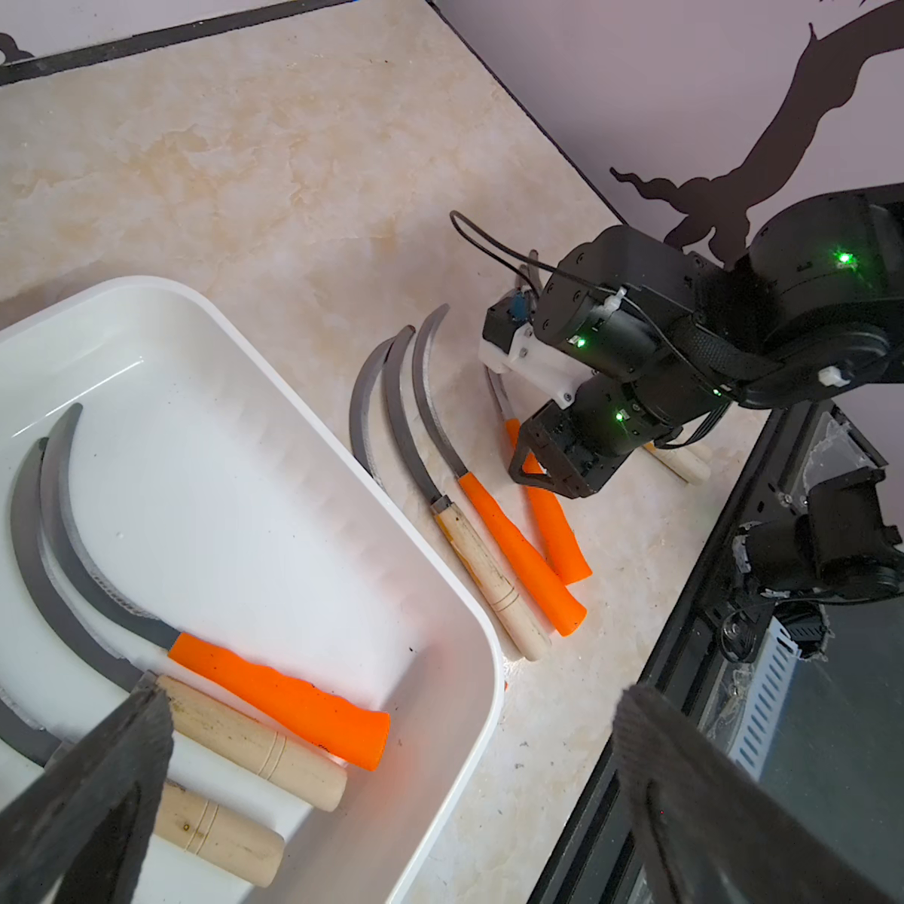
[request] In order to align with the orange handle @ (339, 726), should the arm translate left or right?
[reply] left
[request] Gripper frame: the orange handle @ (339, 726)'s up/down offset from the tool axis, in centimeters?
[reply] 21.0 down
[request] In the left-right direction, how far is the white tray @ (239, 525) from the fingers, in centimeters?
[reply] 10.4 left
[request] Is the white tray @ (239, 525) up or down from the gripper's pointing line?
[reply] down
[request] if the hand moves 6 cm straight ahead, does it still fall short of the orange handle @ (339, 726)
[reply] Yes
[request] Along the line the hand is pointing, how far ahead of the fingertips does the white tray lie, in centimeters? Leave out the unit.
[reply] 22.8
